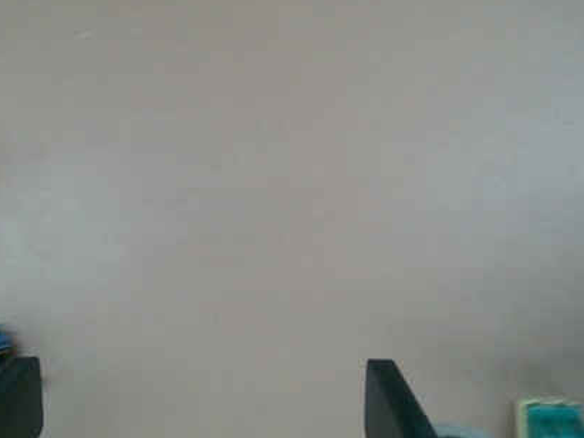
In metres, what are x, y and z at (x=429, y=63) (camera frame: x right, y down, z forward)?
(0.137, -0.156, 0.558)

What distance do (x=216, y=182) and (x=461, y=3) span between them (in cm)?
30.7

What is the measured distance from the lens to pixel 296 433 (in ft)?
1.767

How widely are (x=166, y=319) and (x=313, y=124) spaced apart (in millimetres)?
244

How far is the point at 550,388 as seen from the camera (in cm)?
53.7

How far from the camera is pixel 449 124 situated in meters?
0.554

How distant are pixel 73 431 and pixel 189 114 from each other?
1.114 feet

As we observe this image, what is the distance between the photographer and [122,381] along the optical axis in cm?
54.4

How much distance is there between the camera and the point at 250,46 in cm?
56.2

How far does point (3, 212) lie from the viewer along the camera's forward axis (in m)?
0.556

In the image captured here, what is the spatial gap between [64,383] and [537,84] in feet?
1.821

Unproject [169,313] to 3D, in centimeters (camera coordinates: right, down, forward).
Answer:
(-12.2, 9.4, 54.7)

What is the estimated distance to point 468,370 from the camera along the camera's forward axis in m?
0.539

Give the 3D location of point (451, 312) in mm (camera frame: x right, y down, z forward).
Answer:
(149, 87, 543)

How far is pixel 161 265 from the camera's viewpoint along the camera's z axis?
550 millimetres

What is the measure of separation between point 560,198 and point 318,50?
0.896 feet

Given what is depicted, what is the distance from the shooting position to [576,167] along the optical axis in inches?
21.60

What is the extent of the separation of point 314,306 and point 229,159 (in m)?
0.167
